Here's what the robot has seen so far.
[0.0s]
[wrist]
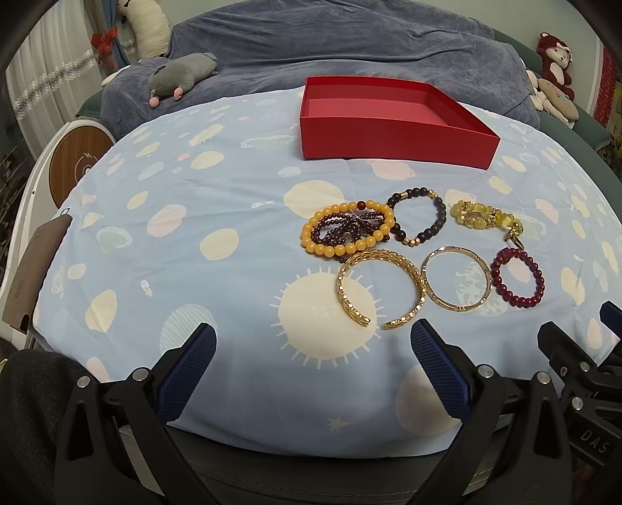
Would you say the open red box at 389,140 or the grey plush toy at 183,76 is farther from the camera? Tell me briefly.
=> That's the grey plush toy.
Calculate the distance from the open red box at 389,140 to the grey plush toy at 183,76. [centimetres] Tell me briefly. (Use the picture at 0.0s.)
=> approx 106.5 centimeters
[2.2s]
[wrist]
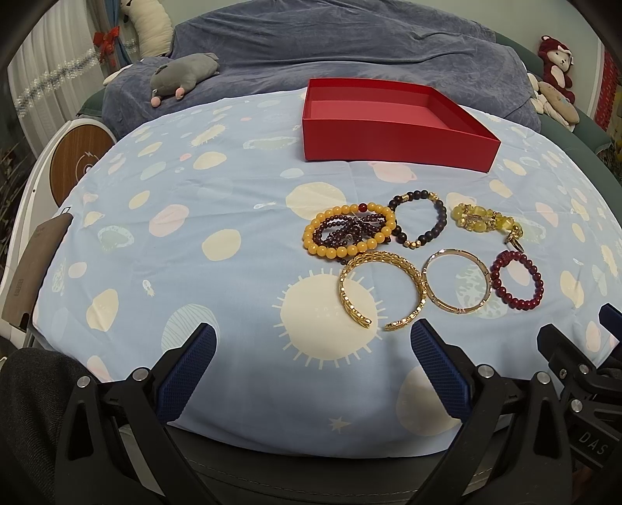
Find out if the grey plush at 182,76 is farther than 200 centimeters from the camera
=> no
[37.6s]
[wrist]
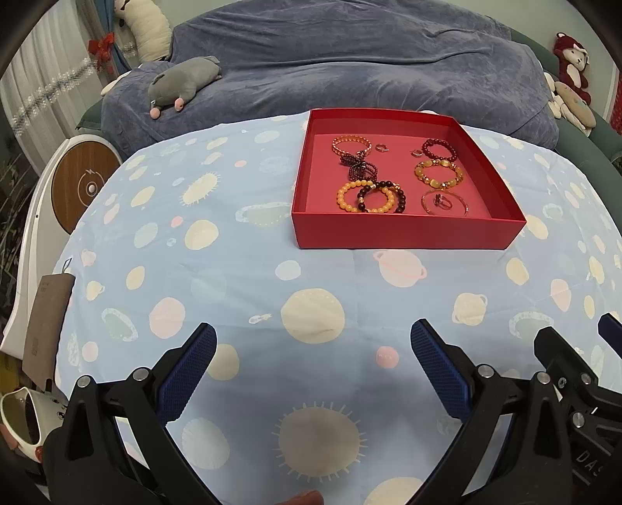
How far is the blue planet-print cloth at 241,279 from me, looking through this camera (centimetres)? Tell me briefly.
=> It's about 22.4 centimeters away.
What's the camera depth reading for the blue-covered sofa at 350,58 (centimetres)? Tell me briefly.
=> I'd say 85.5 centimeters.
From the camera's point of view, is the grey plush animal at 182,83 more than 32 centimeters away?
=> yes
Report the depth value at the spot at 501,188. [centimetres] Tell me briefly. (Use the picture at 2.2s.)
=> About 21.8 centimeters from the camera.
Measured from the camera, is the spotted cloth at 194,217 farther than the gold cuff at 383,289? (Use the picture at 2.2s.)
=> yes
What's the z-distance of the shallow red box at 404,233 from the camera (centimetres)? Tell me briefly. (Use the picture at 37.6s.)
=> That's 20.3 centimeters.
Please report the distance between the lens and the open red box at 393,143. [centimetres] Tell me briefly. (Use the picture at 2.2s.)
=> I'd estimate 22.5 centimeters.
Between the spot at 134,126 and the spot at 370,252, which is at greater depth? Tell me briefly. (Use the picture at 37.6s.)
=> The farther one is the spot at 134,126.
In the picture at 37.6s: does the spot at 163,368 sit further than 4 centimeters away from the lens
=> yes
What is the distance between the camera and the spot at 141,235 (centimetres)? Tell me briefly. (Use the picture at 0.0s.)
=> It's 19.9 centimeters away.
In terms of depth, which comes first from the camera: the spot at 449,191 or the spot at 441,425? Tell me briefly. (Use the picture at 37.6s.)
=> The nearer one is the spot at 441,425.
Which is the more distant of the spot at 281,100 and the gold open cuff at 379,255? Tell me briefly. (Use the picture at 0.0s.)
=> The spot at 281,100, it's more distant.
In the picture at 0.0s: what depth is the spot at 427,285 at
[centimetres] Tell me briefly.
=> It's 14.8 centimeters away.
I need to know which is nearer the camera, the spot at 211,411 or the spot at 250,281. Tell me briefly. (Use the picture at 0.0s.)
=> I'd say the spot at 211,411.
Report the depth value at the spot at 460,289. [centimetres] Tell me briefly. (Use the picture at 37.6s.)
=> That's 19.3 centimeters.
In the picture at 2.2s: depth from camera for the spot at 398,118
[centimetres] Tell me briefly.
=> I'd estimate 32.9 centimeters.
